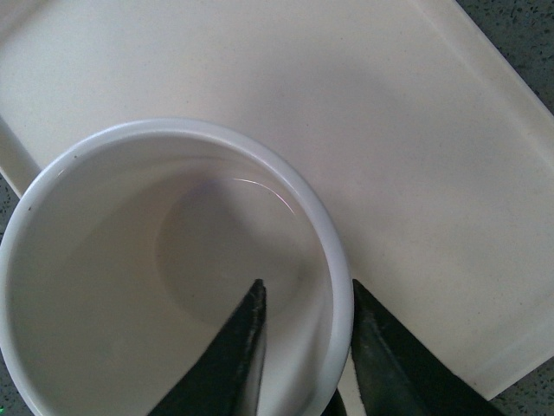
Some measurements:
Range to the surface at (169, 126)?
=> 85 millimeters.
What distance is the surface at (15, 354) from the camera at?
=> 87 millimeters.
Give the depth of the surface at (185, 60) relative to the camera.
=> 178 millimeters.
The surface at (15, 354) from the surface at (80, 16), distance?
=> 173 millimeters.
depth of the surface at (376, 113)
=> 173 millimeters.
